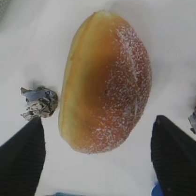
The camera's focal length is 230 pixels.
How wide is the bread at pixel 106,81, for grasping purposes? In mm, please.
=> 60 mm wide.
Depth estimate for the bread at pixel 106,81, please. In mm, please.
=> The bread at pixel 106,81 sits about 140 mm away.
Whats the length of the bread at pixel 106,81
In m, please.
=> Looks like 0.099 m.
